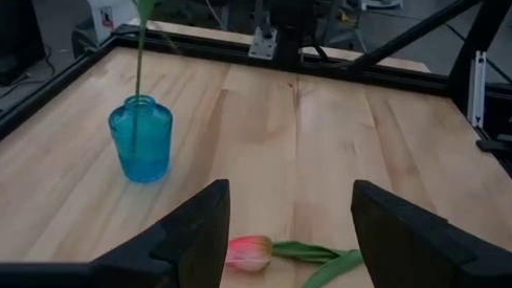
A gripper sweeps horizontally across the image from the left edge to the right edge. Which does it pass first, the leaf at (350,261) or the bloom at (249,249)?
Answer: The bloom
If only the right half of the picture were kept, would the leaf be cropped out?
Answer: No
